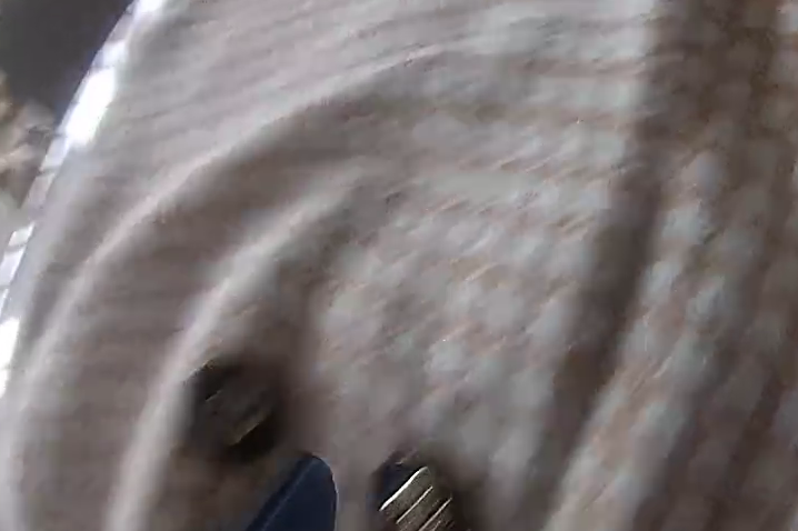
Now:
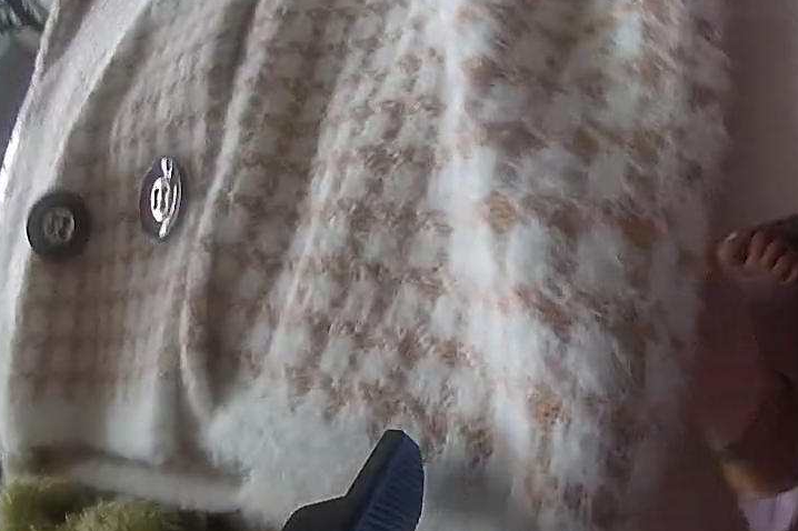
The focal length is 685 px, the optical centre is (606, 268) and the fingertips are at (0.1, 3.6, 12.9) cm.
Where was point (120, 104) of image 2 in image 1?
[358, 267]
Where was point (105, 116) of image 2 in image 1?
[329, 269]
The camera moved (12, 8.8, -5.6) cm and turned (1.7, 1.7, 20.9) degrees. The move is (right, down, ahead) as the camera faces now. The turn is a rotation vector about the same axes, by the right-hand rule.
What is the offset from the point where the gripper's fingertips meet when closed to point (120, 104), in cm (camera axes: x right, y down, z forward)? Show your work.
In image 1: (358, 267)
Lens distortion: too large to triangulate
Depth by eye ≈ 21.0 cm
Right of the camera ≈ -18.8 cm
Down from the camera ≈ -6.3 cm
Offset = (right, down, depth) − fingertips = (-18.8, -6.3, 21.0) − (0.1, 3.6, 12.9) = (-18.9, -9.9, 8.1) cm
Between the fingers? no
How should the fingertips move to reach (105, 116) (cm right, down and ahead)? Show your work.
In image 1: (329, 269)
Lens distortion: too large to triangulate
Depth by eye ≈ 20.8 cm
Right of the camera ≈ -19.4 cm
Down from the camera ≈ -5.9 cm
Offset = (right, down, depth) − fingertips = (-19.4, -5.9, 20.8) − (0.1, 3.6, 12.9) = (-19.5, -9.5, 7.9) cm
Between the fingers? no
